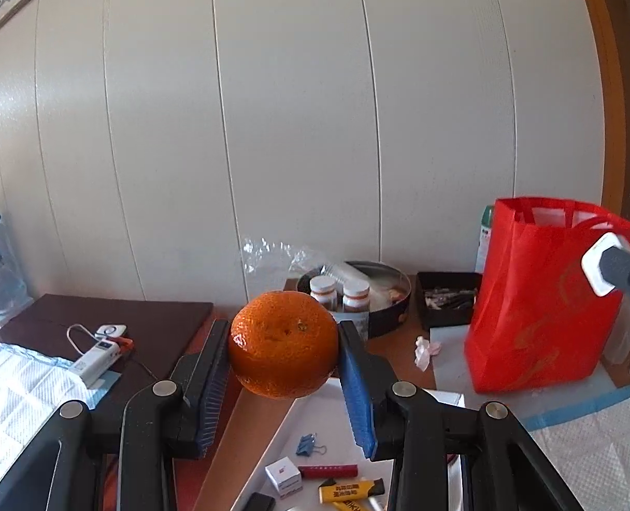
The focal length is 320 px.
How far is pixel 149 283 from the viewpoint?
97.0cm

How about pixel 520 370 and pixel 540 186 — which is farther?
pixel 540 186

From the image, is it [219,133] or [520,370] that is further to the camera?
[219,133]

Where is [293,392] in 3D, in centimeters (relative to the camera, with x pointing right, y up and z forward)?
(-0.6, -4.6, 10.0)

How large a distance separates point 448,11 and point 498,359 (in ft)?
2.628

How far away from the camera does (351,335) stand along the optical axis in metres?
0.106

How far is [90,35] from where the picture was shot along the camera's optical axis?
0.656 metres

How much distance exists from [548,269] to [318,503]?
1.377 ft

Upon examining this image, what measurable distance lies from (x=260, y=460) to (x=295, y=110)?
73.5cm

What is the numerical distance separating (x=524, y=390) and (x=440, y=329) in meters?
0.222

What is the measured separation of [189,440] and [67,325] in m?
1.079

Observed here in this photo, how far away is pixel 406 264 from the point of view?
86.1 centimetres

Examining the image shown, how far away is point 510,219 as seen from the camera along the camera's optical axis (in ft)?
1.231

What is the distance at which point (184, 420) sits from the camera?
0.066 metres

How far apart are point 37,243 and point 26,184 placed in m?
0.261

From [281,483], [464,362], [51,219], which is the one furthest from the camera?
[51,219]

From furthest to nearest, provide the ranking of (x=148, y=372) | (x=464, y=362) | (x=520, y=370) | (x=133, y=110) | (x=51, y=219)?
(x=51, y=219), (x=133, y=110), (x=148, y=372), (x=464, y=362), (x=520, y=370)

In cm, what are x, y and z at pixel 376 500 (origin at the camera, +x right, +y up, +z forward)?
(8.4, -29.8, 30.1)

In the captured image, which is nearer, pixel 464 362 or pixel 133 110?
pixel 464 362

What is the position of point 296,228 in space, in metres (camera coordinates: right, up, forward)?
(-0.050, 0.073, 0.851)

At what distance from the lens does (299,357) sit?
0.323ft

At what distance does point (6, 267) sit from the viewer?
3.022 ft

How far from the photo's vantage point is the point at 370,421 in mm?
72
